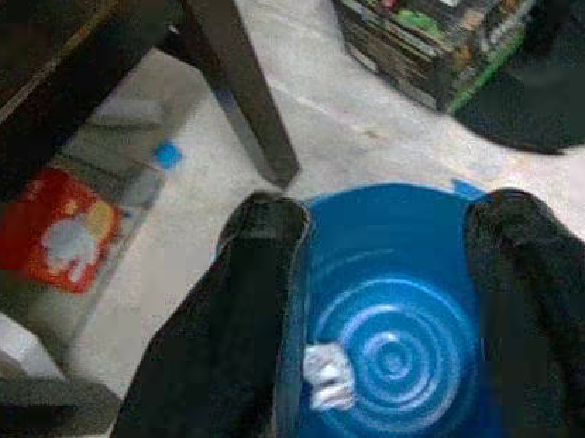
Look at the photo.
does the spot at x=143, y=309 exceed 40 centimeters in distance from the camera Yes.
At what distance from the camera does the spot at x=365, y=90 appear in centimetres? 74.6
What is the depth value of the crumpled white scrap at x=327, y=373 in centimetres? 63.0
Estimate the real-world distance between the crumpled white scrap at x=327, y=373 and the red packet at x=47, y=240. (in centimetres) 32.4
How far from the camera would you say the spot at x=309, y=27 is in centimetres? 78.6
